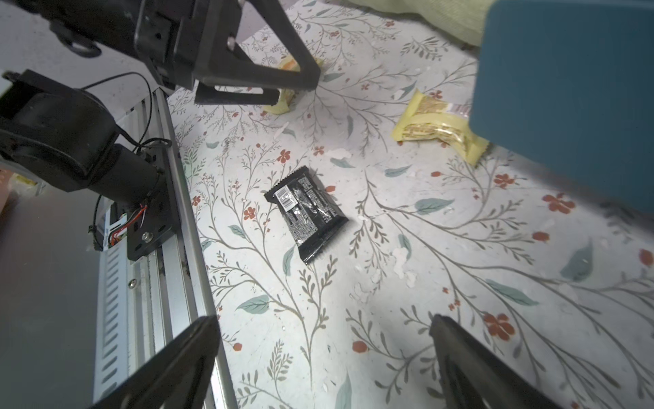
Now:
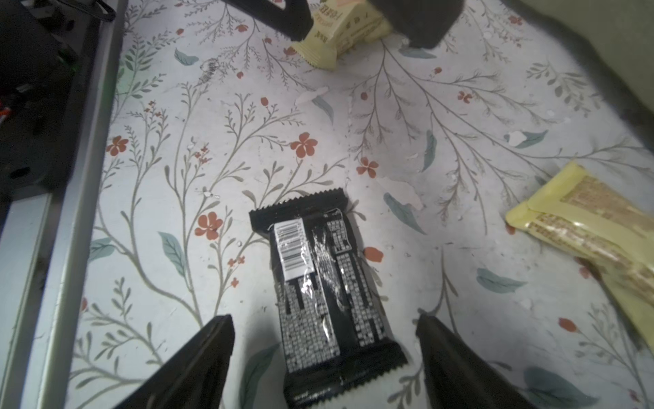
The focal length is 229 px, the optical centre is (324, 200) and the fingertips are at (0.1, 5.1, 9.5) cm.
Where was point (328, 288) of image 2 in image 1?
[306, 206]
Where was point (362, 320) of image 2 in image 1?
[324, 212]
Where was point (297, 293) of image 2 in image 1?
[293, 215]
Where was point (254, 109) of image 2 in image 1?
[254, 151]
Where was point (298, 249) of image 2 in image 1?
[288, 197]
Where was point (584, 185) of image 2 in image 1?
[422, 102]
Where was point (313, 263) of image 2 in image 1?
[296, 199]
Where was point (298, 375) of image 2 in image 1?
[303, 245]
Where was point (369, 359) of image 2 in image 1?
[333, 228]
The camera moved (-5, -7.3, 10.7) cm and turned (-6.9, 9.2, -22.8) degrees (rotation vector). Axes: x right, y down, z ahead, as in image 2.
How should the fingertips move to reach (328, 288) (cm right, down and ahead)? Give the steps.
In image 1: (306, 206)
Lens distortion: small
With the camera's turn undone = (306, 206) rotated by (6.9, -9.2, 22.8) degrees = (273, 164)
Shift in y = 164 - 288 = -124 px
Pixels from centre = 164 - 200 = -36 px
Depth = (focal length * move down - pixels from centre * move ahead) / shift = (229 * (-7.3) - (-36) * 10.7) / (-124) = (-1671.7 - (-385.2)) / (-124) = -1286.5 / (-124) = 10.4 cm
Right of the camera ≈ 0.2 cm
Down from the camera ≈ 3.7 cm
Offset = (right, down, depth) - fingertips = (0.2, 3.7, 10.4) - (0.1, 5.1, 9.5) = (0.1, -1.4, 0.9) cm
If I closed now, would that point be between the fingertips? maybe
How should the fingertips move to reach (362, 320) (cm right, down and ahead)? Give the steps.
In image 1: (324, 212)
Lens distortion: small
With the camera's turn undone = (324, 212) rotated by (6.9, -9.2, 22.8) degrees = (289, 177)
Shift in y = 177 - 320 = -143 px
Pixels from centre = 177 - 200 = -23 px
Depth = (focal length * move down - pixels from centre * move ahead) / shift = (229 * (-7.3) - (-23) * 10.7) / (-143) = (-1671.7 - (-246.1)) / (-143) = -1425.6 / (-143) = 10.0 cm
Right of the camera ≈ 1.7 cm
Down from the camera ≈ 4.9 cm
Offset = (right, down, depth) - fingertips = (1.7, 4.9, 10.0) - (0.1, 5.1, 9.5) = (1.6, -0.2, 0.5) cm
If I closed now, would that point be between the fingertips? yes
